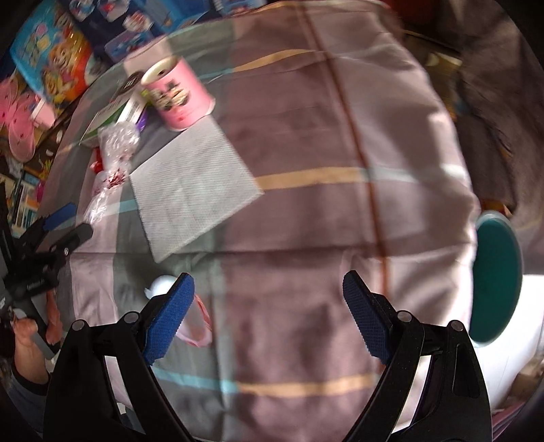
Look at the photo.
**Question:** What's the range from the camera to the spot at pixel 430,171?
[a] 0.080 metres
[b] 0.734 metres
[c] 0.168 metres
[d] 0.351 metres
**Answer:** [c] 0.168 metres

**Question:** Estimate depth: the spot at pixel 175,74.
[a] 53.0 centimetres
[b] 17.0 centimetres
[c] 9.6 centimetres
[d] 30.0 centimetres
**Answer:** [b] 17.0 centimetres

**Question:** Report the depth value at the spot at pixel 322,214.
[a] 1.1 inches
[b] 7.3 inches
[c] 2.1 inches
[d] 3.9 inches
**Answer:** [b] 7.3 inches

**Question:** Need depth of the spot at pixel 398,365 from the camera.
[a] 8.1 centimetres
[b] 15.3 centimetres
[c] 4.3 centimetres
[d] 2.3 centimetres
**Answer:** [c] 4.3 centimetres

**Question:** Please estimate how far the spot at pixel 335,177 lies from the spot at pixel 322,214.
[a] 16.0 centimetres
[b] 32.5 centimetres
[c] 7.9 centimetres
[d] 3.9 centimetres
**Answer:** [d] 3.9 centimetres

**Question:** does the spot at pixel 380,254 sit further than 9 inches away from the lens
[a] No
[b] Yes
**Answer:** [a] No

